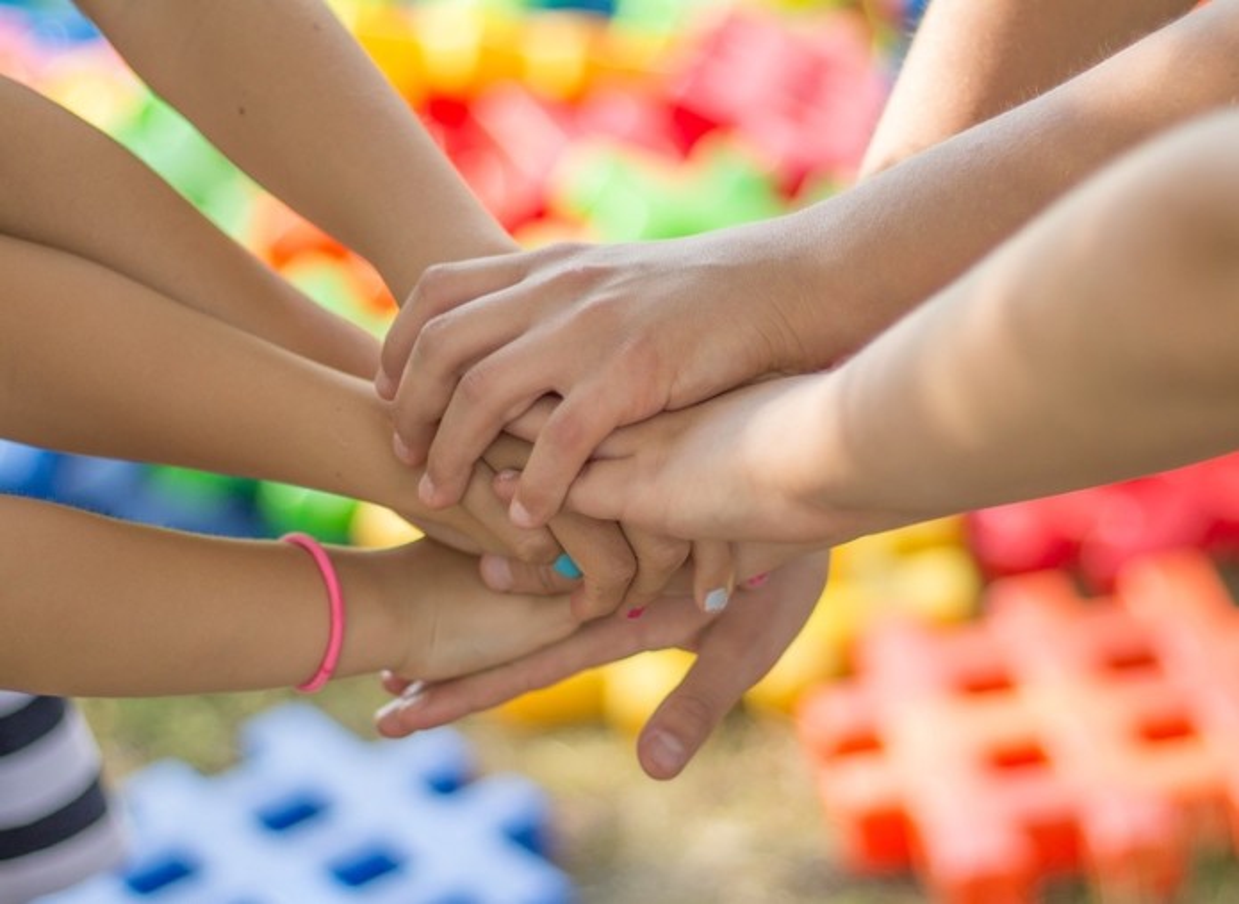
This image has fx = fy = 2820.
the pink rubber bracelet camera distance ... 992 mm.
depth reading for the spot at pixel (425, 423) ... 986 mm.
the spot at pixel (630, 710) z-depth ... 1296 mm.
sensor-to-spot at pixel (391, 459) distance ... 1001 mm.
